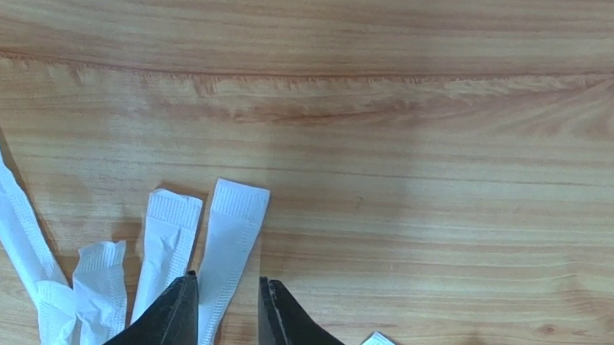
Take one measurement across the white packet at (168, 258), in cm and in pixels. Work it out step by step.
Real size ≈ 1.3 cm
Edges: (144, 254), (188, 263)
Size in pixels = sqrt((188 - 144)^2 + (263 - 254)^2) = 45 px
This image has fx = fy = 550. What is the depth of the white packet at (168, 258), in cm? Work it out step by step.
Depth = focal length * real size / size in pixels = 550 * 1.3 / 45 = 15.9 cm
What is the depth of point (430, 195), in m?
0.14
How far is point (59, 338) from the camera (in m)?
0.16
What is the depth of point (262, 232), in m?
0.15
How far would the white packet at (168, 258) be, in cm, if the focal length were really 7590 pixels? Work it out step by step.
Depth = focal length * real size / size in pixels = 7590 * 1.3 / 45 = 219.3 cm
